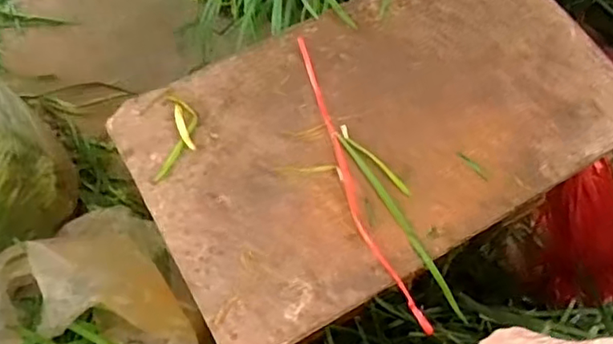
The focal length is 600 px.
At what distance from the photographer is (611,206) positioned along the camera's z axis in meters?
0.612

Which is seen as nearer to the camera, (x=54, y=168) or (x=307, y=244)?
(x=307, y=244)

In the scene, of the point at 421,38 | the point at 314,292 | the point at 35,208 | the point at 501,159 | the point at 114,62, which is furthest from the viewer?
the point at 114,62

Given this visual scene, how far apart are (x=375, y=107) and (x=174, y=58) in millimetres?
567

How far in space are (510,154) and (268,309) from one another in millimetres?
275

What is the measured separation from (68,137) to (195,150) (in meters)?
0.489

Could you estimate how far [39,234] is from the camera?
844 mm

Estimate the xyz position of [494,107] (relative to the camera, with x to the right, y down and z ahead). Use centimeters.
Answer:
(19.1, -6.5, 59.9)

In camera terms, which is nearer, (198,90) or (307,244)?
(307,244)

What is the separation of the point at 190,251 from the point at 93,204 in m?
0.437

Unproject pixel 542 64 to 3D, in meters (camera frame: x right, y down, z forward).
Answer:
(0.248, -0.113, 0.618)

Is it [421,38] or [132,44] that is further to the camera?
[132,44]

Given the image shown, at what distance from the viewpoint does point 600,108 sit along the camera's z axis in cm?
59.1

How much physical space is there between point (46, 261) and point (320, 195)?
32.1cm

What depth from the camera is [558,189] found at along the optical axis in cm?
61.5

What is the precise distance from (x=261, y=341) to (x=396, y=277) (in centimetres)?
12.9

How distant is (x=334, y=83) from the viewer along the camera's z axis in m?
0.622

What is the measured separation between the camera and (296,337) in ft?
1.657

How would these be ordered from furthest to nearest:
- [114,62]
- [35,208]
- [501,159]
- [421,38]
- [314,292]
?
[114,62] → [35,208] → [421,38] → [501,159] → [314,292]

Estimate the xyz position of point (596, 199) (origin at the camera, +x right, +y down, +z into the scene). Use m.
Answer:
(0.304, 0.028, 0.606)

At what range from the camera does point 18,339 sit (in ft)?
2.473

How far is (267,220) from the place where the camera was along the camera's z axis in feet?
1.819

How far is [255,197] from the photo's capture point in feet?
1.856
